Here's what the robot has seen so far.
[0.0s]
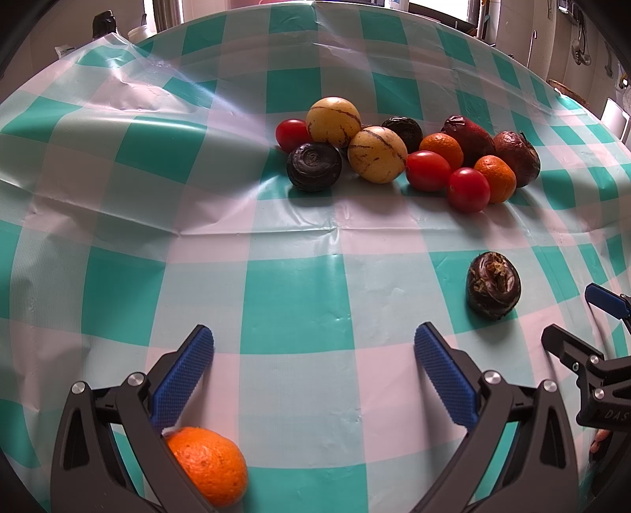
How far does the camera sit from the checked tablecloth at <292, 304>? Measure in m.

Its depth is about 0.12 m.

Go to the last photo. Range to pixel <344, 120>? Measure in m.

The depth is 0.16 m.

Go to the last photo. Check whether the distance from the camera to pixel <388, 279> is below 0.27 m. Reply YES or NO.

YES.

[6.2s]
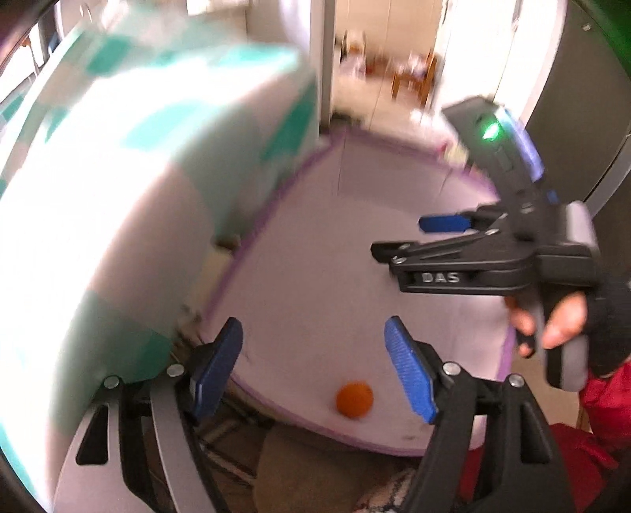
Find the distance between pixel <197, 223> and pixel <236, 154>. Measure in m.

Straight line: 0.04 m.

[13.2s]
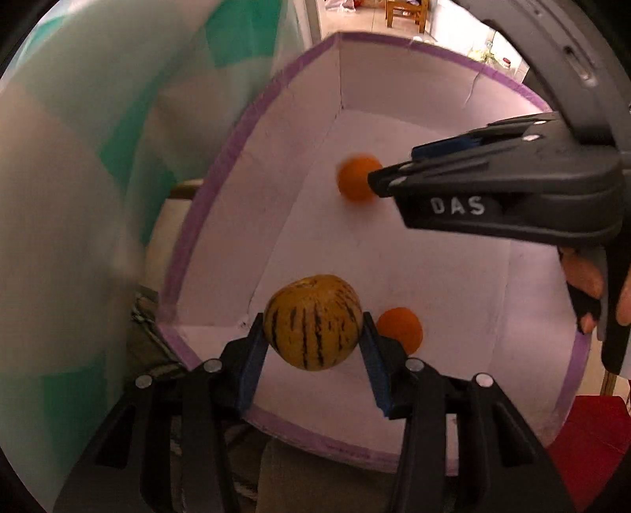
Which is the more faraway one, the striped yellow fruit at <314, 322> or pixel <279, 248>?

Pixel <279, 248> is further away.

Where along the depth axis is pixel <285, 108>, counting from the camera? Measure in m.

I'd estimate 0.17 m.

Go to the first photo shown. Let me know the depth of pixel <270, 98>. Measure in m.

I'd say 0.20 m.

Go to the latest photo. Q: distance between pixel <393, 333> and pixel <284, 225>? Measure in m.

Somewhere around 0.14 m.

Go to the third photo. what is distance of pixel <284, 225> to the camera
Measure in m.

I'd estimate 0.23 m.

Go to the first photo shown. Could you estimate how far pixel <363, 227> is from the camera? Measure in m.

About 0.16 m.

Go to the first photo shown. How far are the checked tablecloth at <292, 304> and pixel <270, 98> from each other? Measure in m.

approx 0.20 m

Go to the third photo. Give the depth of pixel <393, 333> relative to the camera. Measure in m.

0.18 m.

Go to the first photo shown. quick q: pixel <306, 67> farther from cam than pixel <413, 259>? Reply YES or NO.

YES.

